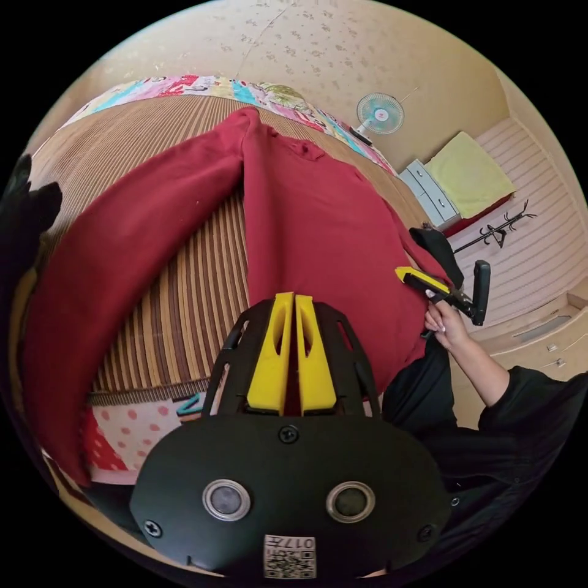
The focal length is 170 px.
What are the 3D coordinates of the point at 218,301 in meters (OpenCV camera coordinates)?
(-0.094, 0.001, 0.195)

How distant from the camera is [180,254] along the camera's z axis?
0.613ft

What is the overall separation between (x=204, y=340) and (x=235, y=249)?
5.07 inches

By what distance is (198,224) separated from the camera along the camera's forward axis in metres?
0.207

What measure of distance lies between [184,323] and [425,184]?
10.728 feet

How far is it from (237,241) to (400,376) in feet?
2.120

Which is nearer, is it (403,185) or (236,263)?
(236,263)

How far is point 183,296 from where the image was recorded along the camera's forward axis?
0.175m

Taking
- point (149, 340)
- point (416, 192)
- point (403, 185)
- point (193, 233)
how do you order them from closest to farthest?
point (149, 340) < point (193, 233) < point (403, 185) < point (416, 192)

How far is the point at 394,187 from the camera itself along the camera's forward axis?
3.086 ft

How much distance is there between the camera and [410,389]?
461 millimetres

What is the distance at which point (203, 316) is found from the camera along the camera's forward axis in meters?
0.181

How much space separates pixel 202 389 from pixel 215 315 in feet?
0.276

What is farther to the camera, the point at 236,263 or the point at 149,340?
the point at 236,263

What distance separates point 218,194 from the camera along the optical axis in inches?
8.74

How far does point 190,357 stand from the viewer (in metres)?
0.159

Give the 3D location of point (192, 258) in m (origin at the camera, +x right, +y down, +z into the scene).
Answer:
(-0.133, -0.053, 0.193)

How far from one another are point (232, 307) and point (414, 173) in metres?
3.329

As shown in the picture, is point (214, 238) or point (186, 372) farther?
point (214, 238)

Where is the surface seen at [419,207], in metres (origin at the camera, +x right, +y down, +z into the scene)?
(1.030, -0.778, 1.108)

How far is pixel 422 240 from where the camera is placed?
0.646 m

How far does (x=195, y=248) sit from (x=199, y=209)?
5.9 centimetres

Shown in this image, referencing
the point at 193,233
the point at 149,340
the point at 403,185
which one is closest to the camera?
the point at 149,340
